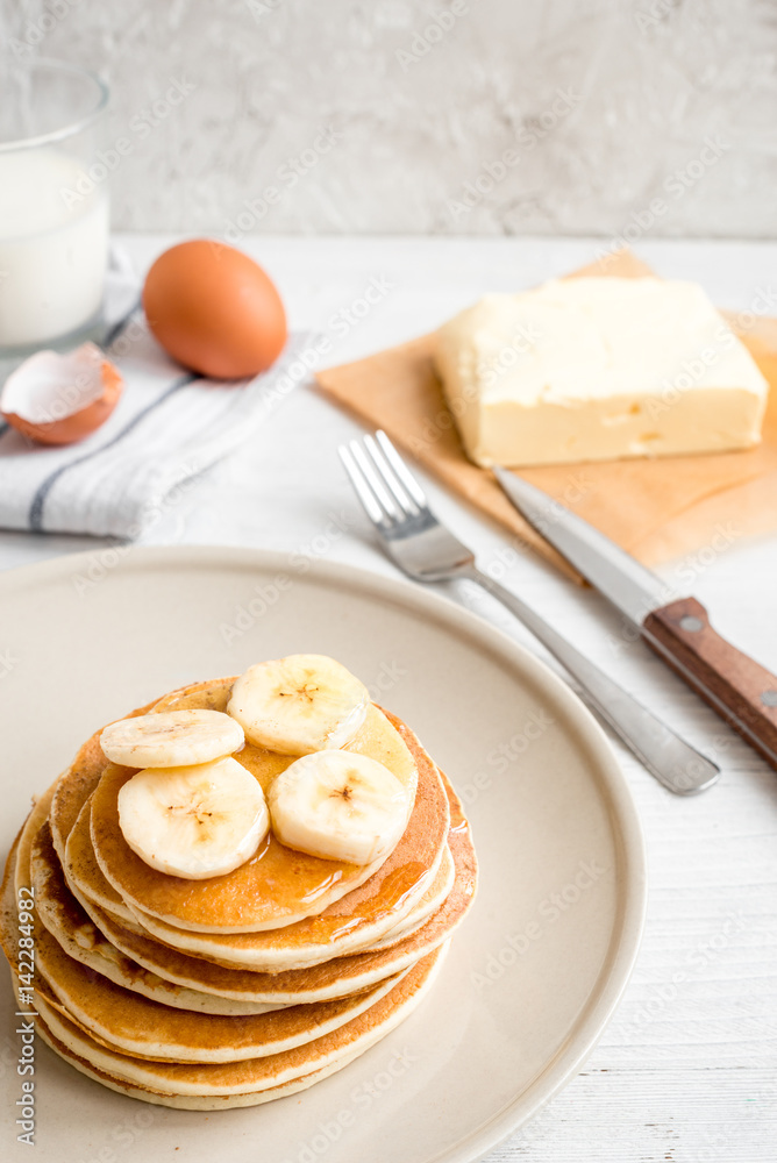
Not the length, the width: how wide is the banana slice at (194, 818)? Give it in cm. Looks like 3.3 cm.
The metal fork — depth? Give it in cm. 50.2 cm.
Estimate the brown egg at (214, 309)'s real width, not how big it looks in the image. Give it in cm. About 4.4 cm, judging by the image.
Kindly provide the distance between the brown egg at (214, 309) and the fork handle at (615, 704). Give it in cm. The distance is about 21.1 cm.
